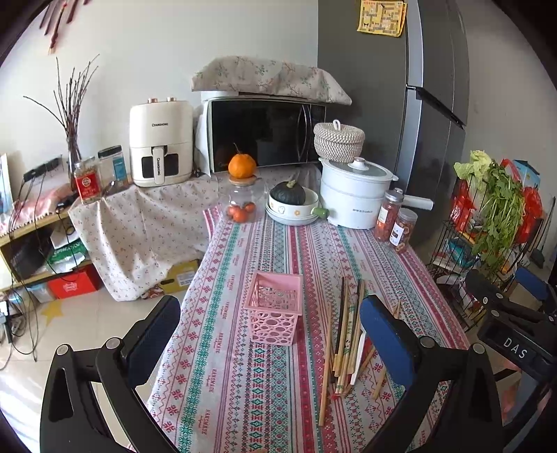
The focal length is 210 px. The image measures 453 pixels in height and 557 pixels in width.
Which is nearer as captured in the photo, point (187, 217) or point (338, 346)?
point (338, 346)

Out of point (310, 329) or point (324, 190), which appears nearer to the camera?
point (310, 329)

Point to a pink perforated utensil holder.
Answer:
(275, 306)

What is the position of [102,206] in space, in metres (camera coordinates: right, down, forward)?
(-0.564, -0.097, 0.543)

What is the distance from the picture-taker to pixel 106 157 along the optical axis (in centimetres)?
51.6

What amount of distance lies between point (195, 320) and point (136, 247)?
47.5 centimetres

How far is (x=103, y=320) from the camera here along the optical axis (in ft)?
1.970

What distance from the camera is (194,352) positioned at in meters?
0.296

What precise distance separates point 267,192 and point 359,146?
1.108 ft

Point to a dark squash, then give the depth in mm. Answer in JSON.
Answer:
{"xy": [288, 193], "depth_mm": 606}

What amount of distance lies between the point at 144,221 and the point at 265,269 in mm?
482

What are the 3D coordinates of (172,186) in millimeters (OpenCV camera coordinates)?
(-340, -165, 661)

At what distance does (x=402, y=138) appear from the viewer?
638 mm

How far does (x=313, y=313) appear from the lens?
378 mm

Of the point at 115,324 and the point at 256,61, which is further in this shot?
the point at 115,324

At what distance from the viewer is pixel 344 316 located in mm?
360

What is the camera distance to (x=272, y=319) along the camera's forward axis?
0.918 ft

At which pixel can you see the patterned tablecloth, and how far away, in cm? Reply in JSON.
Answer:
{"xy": [243, 383], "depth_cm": 25.9}

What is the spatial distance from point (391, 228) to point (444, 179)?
82.5 cm

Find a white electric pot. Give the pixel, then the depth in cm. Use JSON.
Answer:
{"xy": [355, 195], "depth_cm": 55.9}

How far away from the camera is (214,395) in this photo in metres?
0.236
